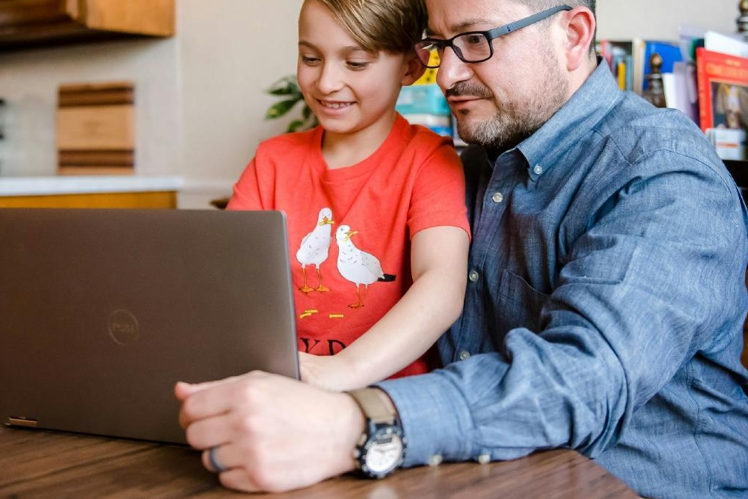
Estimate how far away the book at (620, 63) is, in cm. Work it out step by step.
Endpoints: (623, 39), (623, 89)
Physical span ≈ 9.7 cm
Span in pixels = 89 - 39 = 50 px
Focal length ≈ 880 px
Depth = focal length · physical span / span in pixels = 880 · 9.7 / 50 = 170.7 cm
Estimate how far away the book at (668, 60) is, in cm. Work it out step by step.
Endpoints: (642, 41), (642, 89)
Physical span ≈ 9.0 cm
Span in pixels = 89 - 41 = 48 px
Depth = focal length · physical span / span in pixels = 880 · 9.0 / 48 = 165.0 cm
